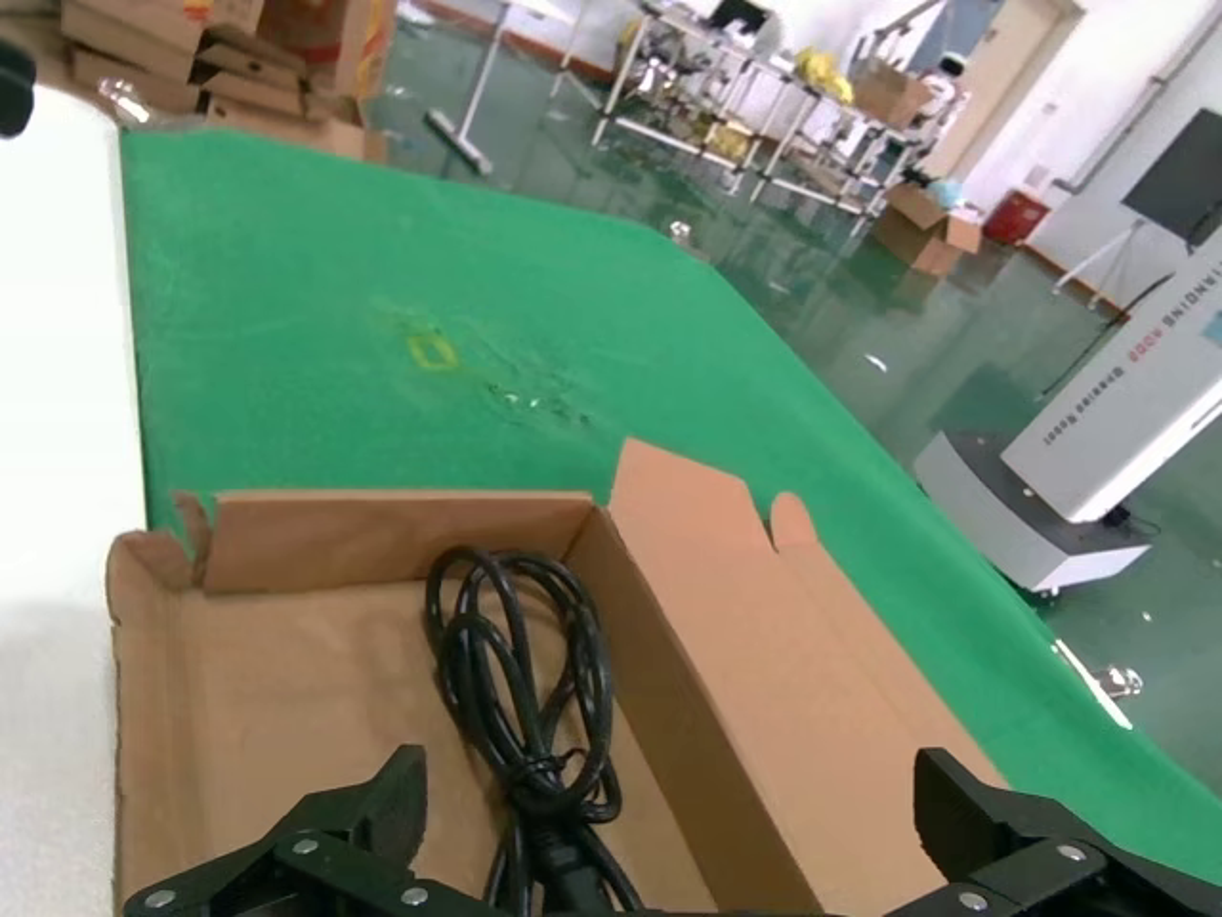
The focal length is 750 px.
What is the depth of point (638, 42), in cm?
431.3
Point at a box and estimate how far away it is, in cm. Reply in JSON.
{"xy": [927, 237], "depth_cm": 493.6}
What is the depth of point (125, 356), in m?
0.39
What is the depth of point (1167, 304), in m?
1.90
